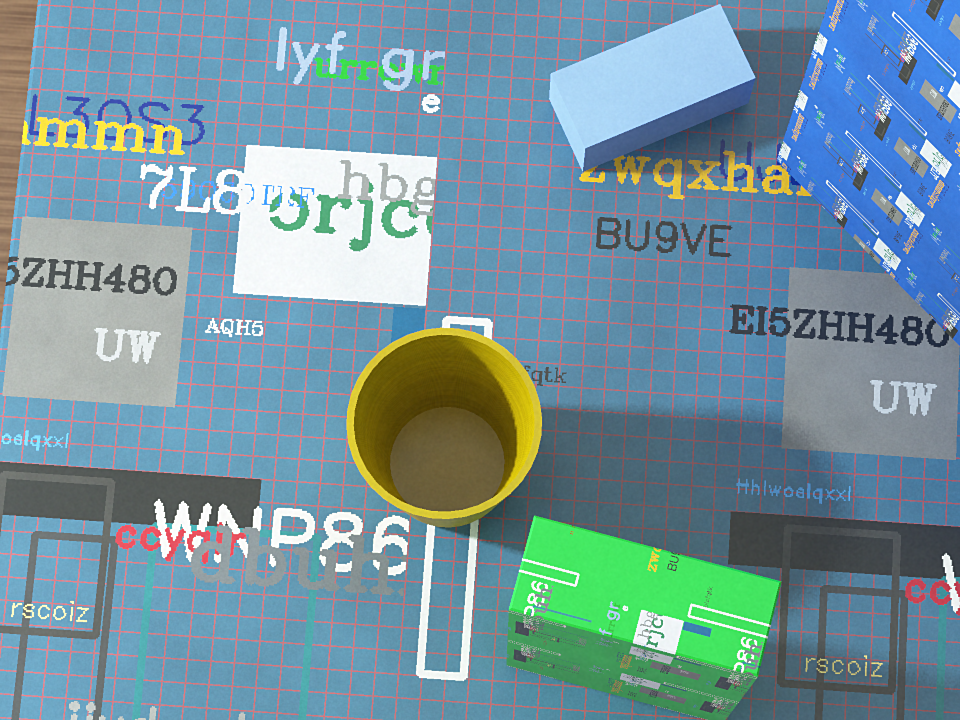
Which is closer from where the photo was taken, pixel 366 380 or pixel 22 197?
pixel 366 380

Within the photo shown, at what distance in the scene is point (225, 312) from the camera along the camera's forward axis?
123.7 centimetres

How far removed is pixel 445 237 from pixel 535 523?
232 mm

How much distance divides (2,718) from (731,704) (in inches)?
12.36

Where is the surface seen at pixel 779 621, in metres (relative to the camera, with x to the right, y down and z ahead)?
(0.129, 0.113, 1.204)

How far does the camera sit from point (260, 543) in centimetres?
121.3

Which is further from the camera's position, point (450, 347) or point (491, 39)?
point (491, 39)

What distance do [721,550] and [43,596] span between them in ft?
0.965

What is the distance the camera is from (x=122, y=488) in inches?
47.98

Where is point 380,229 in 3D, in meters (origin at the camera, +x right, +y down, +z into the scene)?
(-0.044, -0.058, 1.246)

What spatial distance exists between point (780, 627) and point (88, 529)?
303 mm

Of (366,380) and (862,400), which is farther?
(862,400)

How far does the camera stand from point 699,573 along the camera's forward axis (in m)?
1.043

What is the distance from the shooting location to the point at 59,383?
48.42 inches

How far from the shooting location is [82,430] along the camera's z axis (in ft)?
4.019

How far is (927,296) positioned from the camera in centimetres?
121.8

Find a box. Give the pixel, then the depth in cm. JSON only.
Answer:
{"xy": [638, 620], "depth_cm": 103.9}

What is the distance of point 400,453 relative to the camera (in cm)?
121.8
